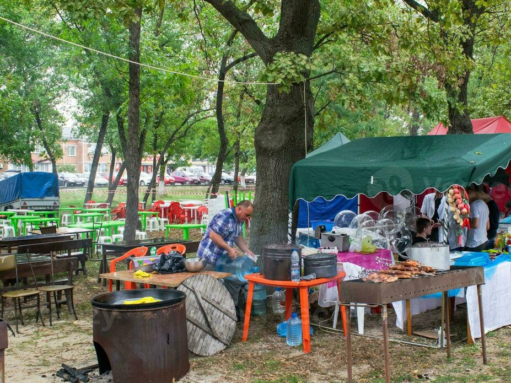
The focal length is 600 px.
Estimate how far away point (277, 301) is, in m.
8.63
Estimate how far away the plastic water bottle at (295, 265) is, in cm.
677.3
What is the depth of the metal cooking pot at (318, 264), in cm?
697.3
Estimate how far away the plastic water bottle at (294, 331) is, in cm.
719.9
